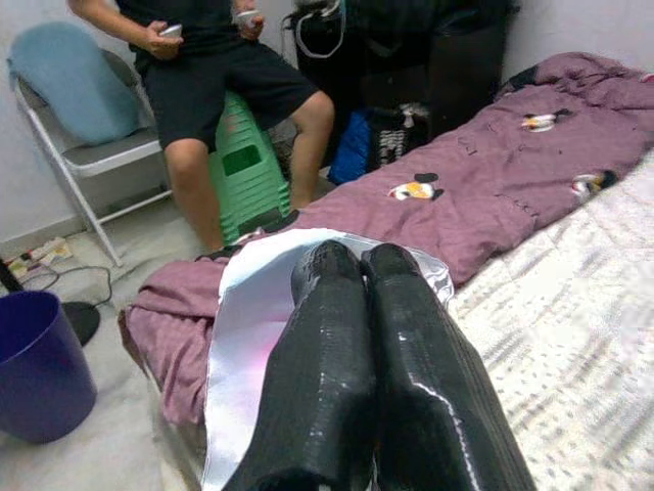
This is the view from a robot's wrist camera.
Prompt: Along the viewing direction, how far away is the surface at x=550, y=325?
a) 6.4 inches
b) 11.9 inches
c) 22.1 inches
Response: c

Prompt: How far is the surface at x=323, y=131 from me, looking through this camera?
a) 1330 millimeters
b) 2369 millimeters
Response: a

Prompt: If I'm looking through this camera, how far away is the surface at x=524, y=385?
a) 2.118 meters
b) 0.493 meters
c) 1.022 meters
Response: b

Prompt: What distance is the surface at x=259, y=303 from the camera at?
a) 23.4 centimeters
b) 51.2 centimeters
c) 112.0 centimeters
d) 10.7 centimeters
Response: d

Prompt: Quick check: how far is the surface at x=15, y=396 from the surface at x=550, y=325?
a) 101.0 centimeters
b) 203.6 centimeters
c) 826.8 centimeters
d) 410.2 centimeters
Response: a

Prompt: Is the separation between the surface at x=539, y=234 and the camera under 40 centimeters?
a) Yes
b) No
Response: b

